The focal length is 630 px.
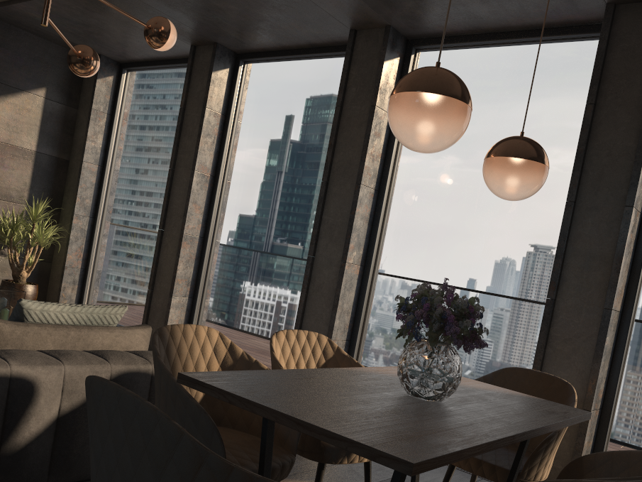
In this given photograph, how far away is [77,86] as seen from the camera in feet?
24.2

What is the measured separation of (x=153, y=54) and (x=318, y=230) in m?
3.13

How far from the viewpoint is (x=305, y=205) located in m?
5.48

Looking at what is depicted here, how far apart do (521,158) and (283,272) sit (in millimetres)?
3465

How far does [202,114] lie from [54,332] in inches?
146

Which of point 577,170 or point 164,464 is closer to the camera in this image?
point 164,464

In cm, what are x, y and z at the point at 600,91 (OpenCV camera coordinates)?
(168, -90, 386)

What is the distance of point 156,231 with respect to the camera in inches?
262

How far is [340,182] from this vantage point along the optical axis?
4946 millimetres

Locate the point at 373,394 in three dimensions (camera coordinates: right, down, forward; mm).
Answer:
(167, 487, 1960)

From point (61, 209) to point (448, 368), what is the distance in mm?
6412

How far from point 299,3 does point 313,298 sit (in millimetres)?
2203

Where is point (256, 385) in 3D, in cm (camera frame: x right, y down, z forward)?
(-18, 41, 176)

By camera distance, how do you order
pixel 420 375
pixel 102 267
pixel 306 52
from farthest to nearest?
pixel 102 267, pixel 306 52, pixel 420 375

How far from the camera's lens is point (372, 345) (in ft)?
15.9

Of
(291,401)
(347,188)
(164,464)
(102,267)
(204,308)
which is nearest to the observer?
(164,464)

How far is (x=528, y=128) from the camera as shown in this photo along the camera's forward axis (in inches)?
172

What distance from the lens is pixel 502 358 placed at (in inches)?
166

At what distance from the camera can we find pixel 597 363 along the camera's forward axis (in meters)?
3.59

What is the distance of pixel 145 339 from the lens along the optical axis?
3.03m

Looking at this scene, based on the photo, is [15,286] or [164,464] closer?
[164,464]

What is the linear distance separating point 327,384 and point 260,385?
0.95 feet

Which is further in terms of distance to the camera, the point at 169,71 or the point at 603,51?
the point at 169,71
